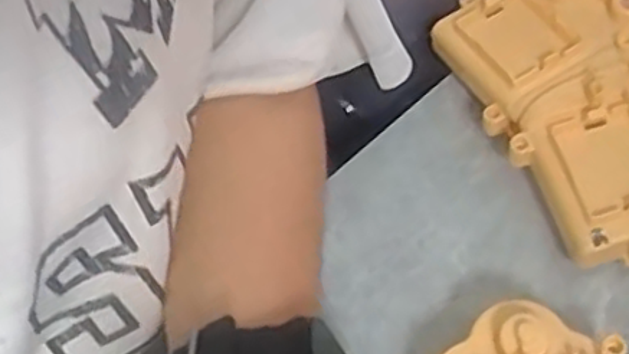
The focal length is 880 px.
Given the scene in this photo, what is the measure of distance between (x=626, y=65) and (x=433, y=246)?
10.0 cm

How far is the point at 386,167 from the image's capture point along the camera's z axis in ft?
1.16

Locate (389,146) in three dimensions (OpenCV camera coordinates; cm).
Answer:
(3.1, -1.3, 36.1)

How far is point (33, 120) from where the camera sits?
21.9 cm

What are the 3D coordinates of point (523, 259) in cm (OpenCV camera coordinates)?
(7.9, 3.1, 32.4)

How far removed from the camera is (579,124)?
0.32 m

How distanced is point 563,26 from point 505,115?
0.05m

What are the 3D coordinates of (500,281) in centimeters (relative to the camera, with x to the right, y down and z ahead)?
(6.8, 3.8, 31.6)

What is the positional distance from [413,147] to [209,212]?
0.390 ft

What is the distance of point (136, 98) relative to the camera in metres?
0.24

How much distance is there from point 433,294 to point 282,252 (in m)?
0.08

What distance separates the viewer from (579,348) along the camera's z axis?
0.890 ft

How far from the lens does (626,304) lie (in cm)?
30.9

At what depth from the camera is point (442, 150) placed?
1.161 ft

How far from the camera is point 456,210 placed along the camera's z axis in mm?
337

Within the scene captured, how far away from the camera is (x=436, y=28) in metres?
0.36
